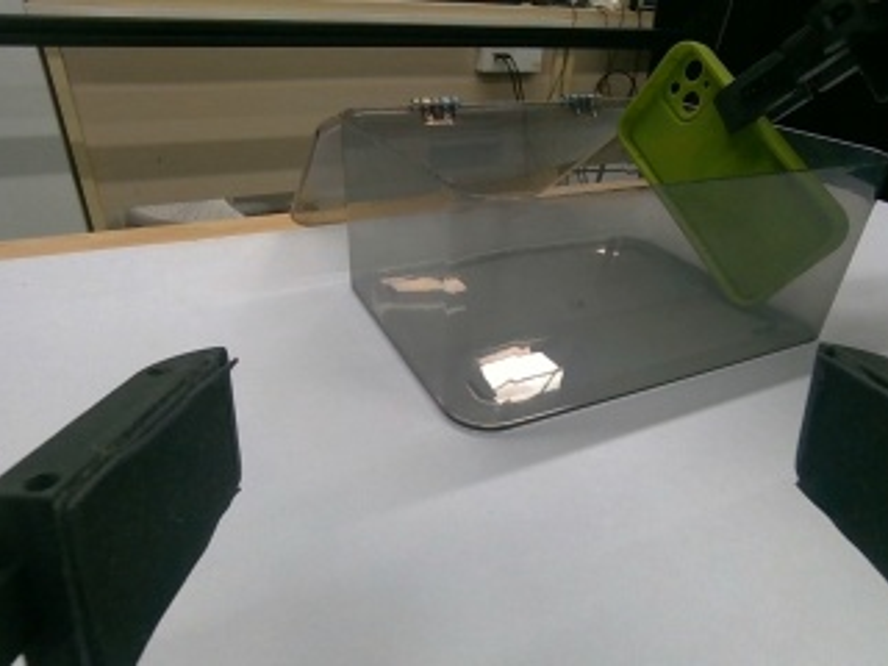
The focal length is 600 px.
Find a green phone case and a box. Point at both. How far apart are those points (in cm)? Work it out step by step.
Green phone case: pixel (761, 217), depth ≈ 25.2 cm
Box: pixel (545, 298), depth ≈ 22.2 cm
Difference in the image plane ≈ 10.2 cm
Depth difference = 25.2 - 22.2 = 3.0 cm
Straight-line distance = √(difference in the image plane² + depth difference²) = √(10.2² + 3.0²) = 10.6 cm
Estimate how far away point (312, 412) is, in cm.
25.2
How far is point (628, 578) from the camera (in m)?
0.187
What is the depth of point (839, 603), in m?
0.181
